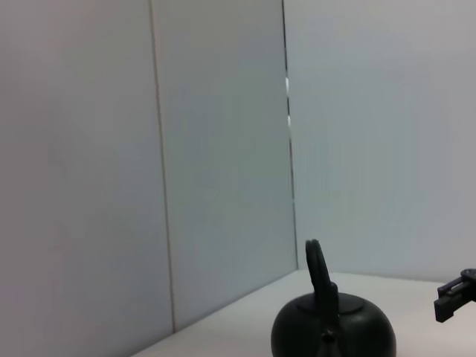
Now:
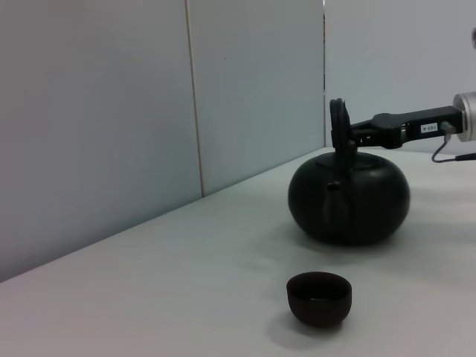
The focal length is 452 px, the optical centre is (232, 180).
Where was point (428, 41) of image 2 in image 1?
[390, 170]
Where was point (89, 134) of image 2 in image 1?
[58, 274]
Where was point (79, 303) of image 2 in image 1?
out of view
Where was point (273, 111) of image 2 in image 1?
[247, 236]
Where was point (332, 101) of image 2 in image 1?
[308, 241]
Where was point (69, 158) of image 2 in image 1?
[34, 301]
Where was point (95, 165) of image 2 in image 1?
[62, 307]
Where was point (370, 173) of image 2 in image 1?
[356, 318]
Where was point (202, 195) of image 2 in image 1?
[174, 330]
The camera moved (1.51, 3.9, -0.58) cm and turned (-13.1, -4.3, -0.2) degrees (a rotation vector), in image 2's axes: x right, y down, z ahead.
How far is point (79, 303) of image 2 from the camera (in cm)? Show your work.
In image 1: out of view, so can't triangulate
Depth: about 42.3 cm
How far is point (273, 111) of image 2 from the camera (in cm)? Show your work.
In image 1: (247, 236)
Lens distortion: small
With the camera's turn undone = (247, 236) rotated by (13.1, 4.3, 0.2) degrees = (281, 132)
Parallax in y = 132 - 111 = 21 px
Pixels from centre = 132 - 180 = -48 px
Depth = (focal length * move down - pixels from centre * move ahead) / parallax = (452 * 3.9 - (-48) * (-0.58)) / 21 = (1762.8 - 27.84) / 21 = 1734.96 / 21 = 82.6 cm
